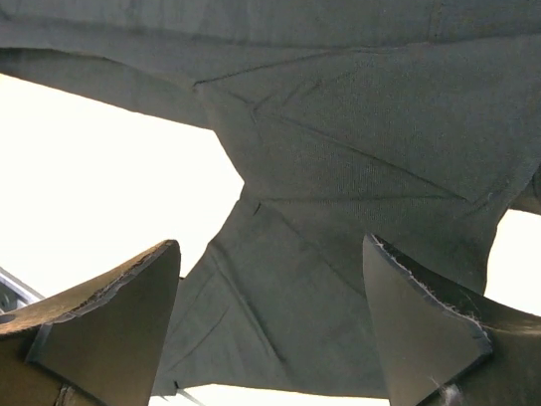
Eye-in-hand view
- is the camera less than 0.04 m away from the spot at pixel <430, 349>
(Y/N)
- N
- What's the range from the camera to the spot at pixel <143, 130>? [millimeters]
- roughly 306 mm
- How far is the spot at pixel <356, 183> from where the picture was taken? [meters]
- roughly 0.233 m
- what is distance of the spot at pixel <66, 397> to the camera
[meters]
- roughly 0.074 m
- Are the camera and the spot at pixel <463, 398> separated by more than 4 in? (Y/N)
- N
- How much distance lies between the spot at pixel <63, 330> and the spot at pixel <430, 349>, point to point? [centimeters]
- roughly 7.1 cm
